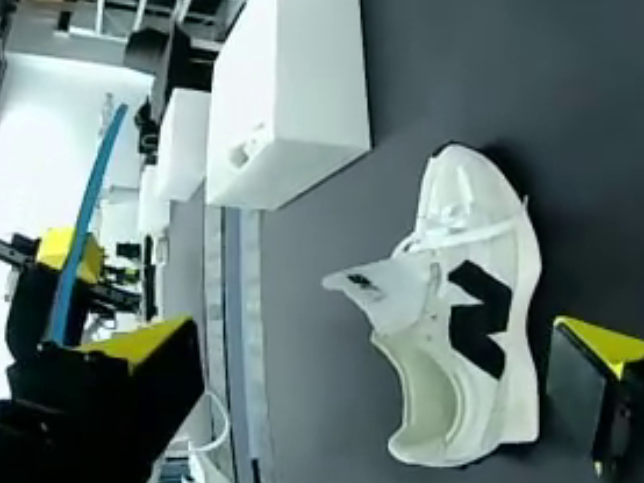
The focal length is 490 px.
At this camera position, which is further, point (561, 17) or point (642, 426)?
point (561, 17)

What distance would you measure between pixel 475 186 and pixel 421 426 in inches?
8.25

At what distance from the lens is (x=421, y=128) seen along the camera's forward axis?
0.545m

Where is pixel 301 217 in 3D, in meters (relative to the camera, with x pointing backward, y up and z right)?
(-0.852, 0.042, -0.036)

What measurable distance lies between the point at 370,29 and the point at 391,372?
1.554 ft

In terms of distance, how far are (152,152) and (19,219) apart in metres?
1.721

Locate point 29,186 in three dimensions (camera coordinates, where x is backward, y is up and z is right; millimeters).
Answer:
(-4144, 392, -2873)

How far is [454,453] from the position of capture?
14.21 inches

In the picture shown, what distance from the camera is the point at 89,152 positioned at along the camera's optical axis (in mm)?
4343

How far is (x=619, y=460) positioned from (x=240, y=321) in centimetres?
122.4

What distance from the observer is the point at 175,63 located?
348.5 centimetres

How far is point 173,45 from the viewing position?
3.471 metres

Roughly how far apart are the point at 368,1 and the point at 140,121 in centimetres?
389.7

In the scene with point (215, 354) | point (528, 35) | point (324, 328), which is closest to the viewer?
point (528, 35)

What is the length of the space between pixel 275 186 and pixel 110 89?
4.440 m

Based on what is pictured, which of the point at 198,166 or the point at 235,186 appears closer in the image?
the point at 235,186

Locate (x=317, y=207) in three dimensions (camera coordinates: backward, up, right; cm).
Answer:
(-79.3, 5.4, -0.8)

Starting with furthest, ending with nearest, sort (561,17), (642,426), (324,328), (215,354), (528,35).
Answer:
(215,354) > (324,328) > (528,35) > (561,17) > (642,426)

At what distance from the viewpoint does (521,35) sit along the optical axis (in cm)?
39.8

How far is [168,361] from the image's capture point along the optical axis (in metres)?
0.099

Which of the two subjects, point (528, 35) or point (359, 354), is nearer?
point (528, 35)

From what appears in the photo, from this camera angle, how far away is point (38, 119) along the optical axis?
166.03 inches

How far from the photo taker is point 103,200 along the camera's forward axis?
3866 millimetres
